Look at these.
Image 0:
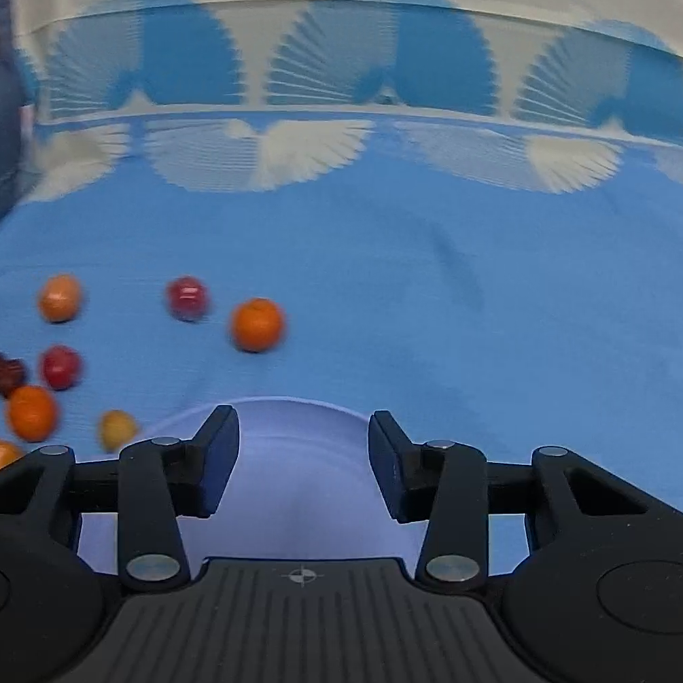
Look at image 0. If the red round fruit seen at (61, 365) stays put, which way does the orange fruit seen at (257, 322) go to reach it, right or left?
left
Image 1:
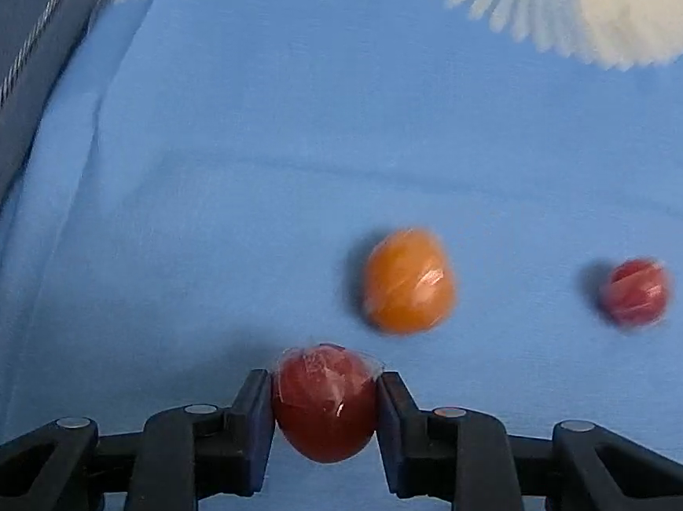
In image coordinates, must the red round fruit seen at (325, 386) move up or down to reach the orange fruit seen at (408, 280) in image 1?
up
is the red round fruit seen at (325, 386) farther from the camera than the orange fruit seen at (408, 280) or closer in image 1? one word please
closer
